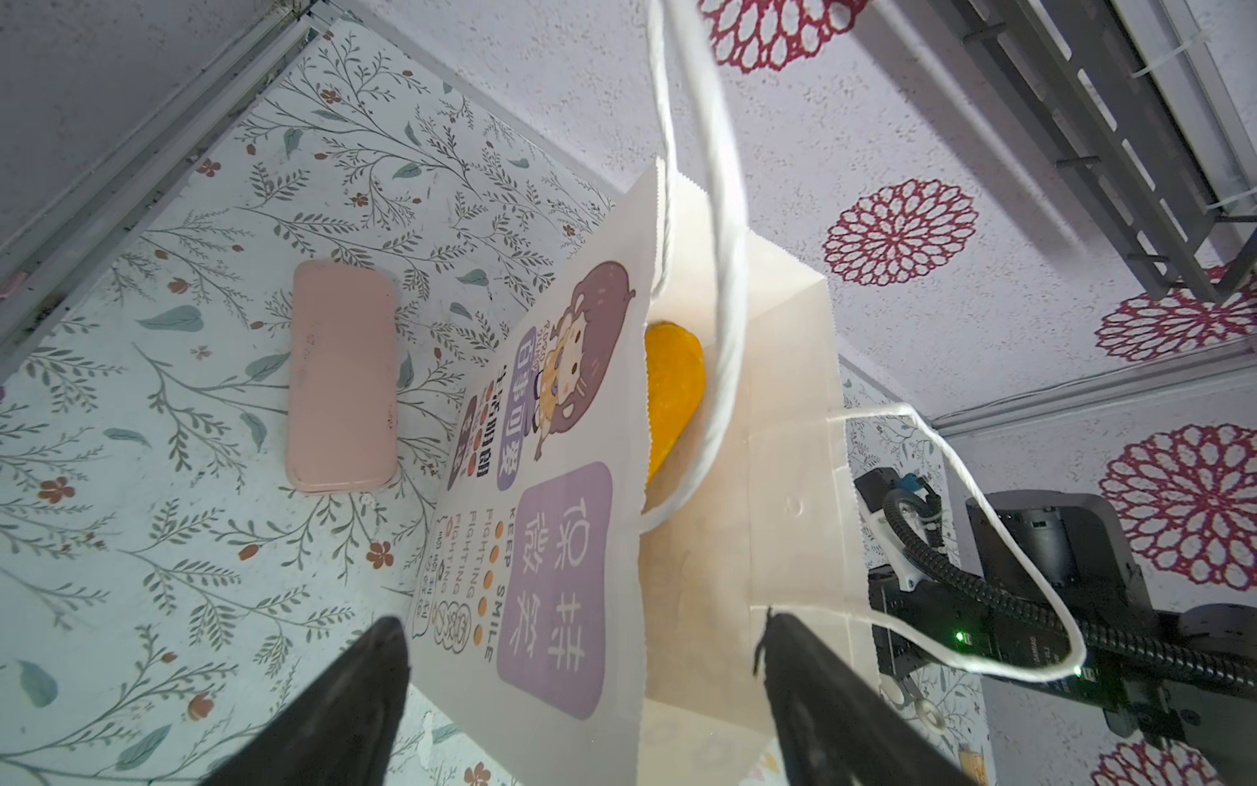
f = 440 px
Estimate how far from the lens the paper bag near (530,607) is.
Approximately 15.9 cm
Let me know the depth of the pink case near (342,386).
Approximately 31.9 cm
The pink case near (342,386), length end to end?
Approximately 16.2 cm
